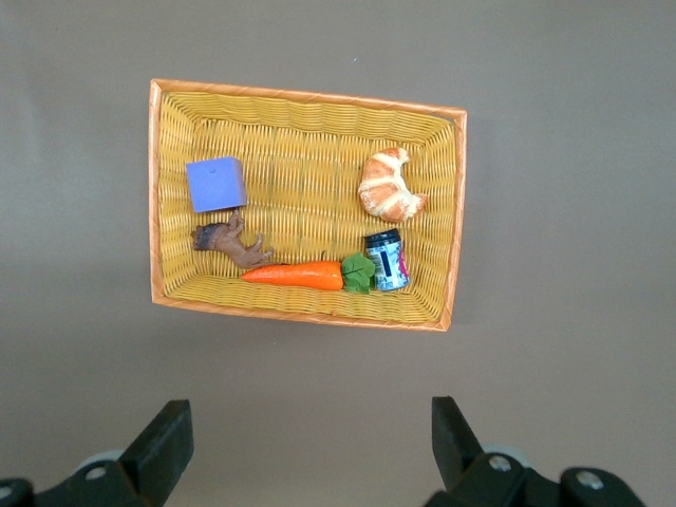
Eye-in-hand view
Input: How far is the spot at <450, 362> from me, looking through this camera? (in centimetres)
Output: 59.4 centimetres
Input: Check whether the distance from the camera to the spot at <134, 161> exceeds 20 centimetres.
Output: yes
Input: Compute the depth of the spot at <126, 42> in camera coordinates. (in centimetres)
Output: 54.3 centimetres
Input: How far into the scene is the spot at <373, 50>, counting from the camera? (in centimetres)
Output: 54.7 centimetres
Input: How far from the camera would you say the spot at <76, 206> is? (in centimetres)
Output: 56.3 centimetres
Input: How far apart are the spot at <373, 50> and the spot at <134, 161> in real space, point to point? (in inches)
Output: 14.1 inches
